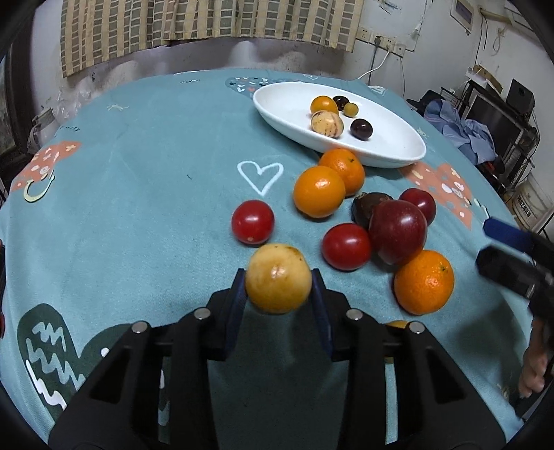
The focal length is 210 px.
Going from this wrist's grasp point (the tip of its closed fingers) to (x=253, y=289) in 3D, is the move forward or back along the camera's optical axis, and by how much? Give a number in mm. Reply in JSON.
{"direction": "back", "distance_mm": 28}

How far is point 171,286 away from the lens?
0.377 feet

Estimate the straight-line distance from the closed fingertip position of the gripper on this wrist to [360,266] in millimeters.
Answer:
56

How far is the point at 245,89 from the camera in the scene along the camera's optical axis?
0.340 m

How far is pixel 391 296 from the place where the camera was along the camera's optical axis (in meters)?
0.126

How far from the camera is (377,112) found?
12.78 inches

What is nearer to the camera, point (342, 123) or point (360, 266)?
point (360, 266)

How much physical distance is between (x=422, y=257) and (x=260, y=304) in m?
0.107

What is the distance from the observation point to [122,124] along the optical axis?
0.758ft

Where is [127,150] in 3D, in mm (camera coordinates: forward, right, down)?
(193, -173, -80)

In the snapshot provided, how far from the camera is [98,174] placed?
0.163 meters

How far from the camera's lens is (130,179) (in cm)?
16.5

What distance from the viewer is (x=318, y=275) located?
11.1 centimetres

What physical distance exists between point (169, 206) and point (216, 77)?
40.7 centimetres

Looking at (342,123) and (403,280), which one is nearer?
(403,280)

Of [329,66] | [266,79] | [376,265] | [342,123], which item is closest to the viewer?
[376,265]

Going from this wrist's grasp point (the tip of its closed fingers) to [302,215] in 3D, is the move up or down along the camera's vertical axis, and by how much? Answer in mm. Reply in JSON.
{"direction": "up", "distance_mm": 38}

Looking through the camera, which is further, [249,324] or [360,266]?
[360,266]

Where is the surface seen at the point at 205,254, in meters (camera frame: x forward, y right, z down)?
(0.133, -0.046, 0.023)

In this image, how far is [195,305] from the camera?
4.34 inches

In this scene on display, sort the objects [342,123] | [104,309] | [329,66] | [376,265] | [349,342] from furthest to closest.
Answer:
[329,66] > [342,123] > [376,265] > [104,309] > [349,342]

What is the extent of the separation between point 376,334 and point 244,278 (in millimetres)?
72

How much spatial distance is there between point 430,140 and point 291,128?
1.090 ft

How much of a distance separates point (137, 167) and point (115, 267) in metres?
0.112

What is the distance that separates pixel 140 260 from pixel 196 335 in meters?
0.087

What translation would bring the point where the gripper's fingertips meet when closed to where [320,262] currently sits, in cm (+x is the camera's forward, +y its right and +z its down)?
(0.9, 3.0, -0.6)

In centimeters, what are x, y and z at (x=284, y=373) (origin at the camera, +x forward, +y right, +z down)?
(9.1, 0.4, 8.2)
